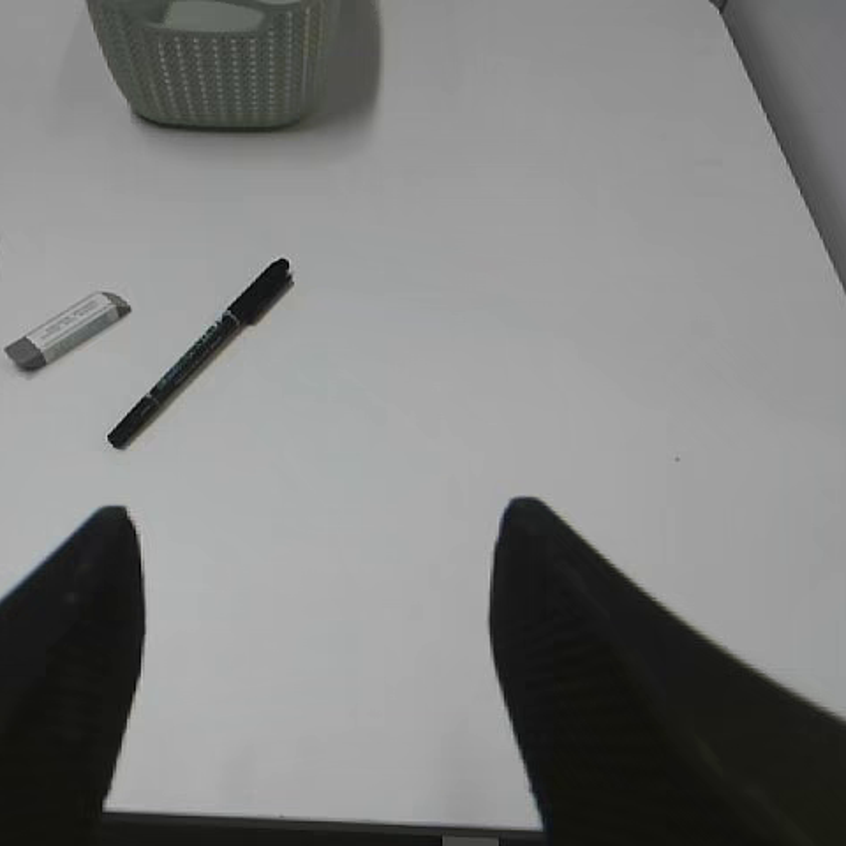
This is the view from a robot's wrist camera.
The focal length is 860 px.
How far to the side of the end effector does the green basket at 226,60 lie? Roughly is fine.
About 2 inches to the left.
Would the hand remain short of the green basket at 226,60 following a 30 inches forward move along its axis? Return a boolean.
False
